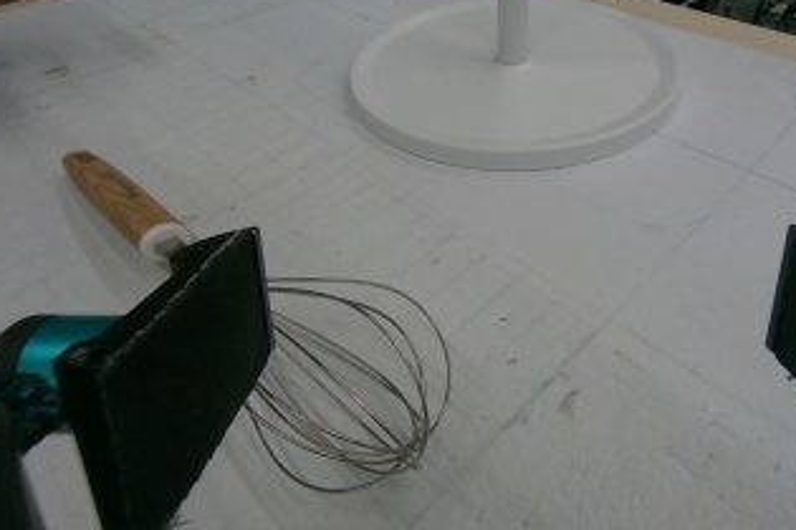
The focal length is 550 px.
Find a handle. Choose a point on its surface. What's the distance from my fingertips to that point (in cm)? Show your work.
Where the fingertips would meet: pixel (502, 258), depth ≈ 11.2 cm
Handle: pixel (142, 220), depth ≈ 23.0 cm
Ahead = object depth - fingertip depth = 23.0 - 11.2 = 11.8 cm
Right of the fingertips ≈ -14.2 cm
Down from the fingertips ≈ -0.9 cm
Straight-line distance = √(ahead² + right² + down²) = √(11.8² + (-14.2)² + (-0.9)²) = 18.5 cm
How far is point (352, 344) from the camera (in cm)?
20.3
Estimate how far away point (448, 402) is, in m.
0.183
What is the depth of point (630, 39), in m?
0.361
